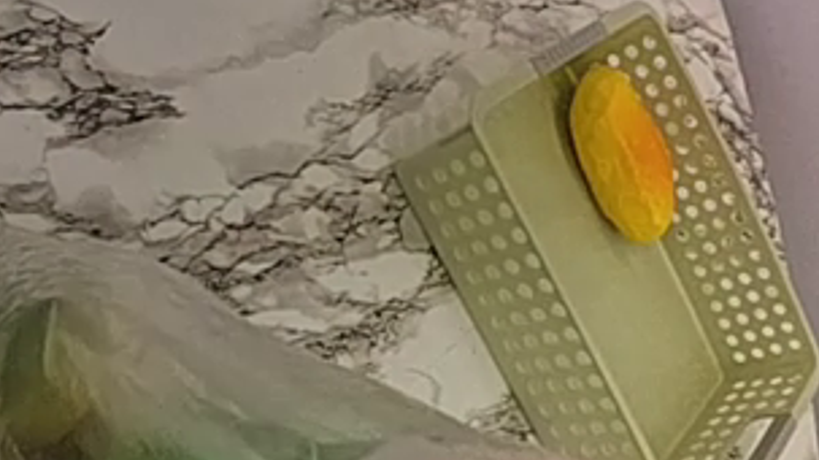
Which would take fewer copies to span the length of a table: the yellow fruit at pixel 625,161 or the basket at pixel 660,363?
the basket
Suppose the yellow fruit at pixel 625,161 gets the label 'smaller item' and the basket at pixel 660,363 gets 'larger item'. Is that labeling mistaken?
no
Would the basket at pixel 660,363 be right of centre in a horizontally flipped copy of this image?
no
